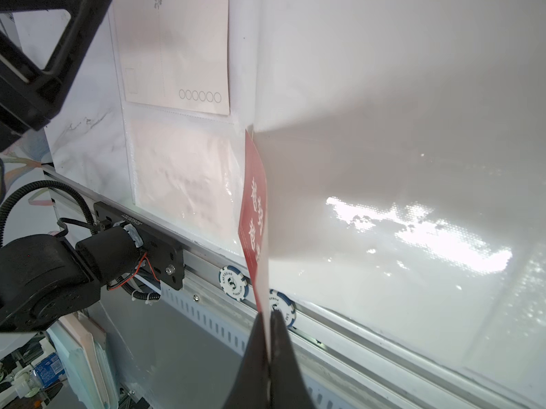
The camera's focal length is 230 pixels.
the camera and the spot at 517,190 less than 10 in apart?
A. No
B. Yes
B

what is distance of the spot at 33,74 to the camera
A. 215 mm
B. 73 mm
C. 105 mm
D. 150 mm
C

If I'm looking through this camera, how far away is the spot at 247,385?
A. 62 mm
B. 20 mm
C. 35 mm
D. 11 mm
A

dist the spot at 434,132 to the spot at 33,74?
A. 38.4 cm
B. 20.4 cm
B

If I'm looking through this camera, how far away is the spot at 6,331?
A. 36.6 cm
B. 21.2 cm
B

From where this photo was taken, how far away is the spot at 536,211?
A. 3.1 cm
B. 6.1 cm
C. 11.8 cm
C

